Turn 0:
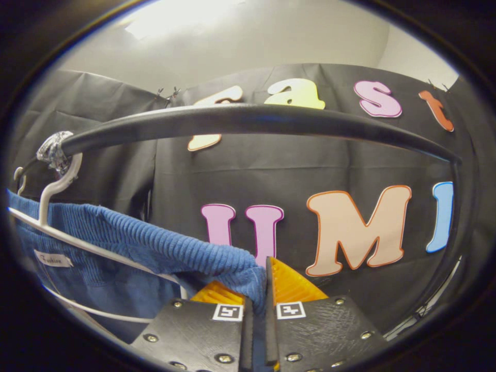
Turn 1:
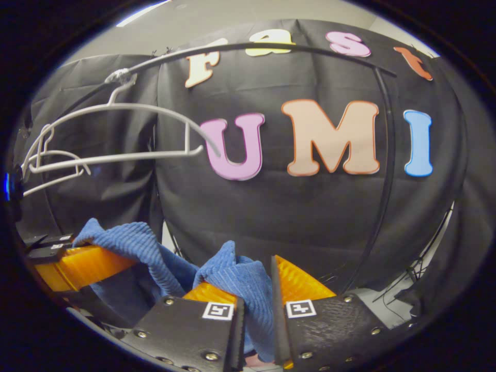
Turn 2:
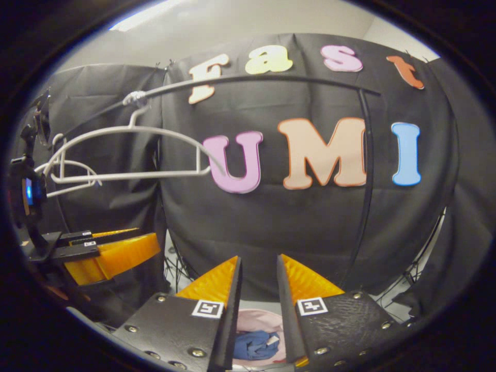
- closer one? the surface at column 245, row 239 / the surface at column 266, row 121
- The surface at column 266, row 121
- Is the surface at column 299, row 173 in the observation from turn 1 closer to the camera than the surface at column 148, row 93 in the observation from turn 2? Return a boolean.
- False
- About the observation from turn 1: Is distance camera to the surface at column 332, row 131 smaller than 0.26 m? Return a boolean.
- False
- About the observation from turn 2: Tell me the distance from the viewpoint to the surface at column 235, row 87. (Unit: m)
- Around 0.639 m
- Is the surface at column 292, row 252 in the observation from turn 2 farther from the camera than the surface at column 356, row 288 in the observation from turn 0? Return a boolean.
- True
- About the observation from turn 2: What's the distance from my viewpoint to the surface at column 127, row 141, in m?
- Around 0.640 m
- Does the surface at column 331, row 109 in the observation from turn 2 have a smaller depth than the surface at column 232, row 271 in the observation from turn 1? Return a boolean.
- False
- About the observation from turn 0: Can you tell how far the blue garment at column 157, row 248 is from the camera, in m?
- Around 0.103 m
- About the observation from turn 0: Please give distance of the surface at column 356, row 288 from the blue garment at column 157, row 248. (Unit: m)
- Around 0.599 m
